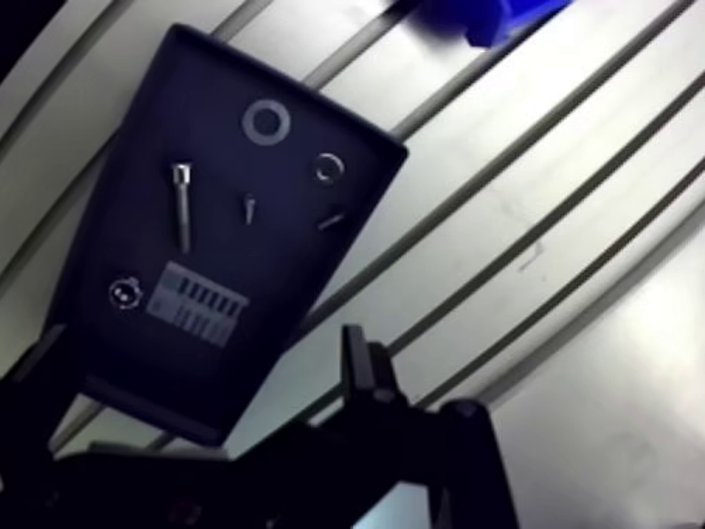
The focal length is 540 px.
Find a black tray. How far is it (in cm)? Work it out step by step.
Location: (185, 318)
Opposite edges: (97, 186), (311, 305)
Span in pixels = √((311 − 97)² + (305 − 186)²) = 245 px
Physical span ≈ 13.0 cm
Depth = focal length × physical span / span in pixels = 540 × 13.0 / 245 = 28.7 cm
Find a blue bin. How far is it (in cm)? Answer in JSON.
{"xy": [490, 24], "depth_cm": 20.0}
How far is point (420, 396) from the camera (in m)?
0.34
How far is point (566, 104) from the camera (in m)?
0.27
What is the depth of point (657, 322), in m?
0.32
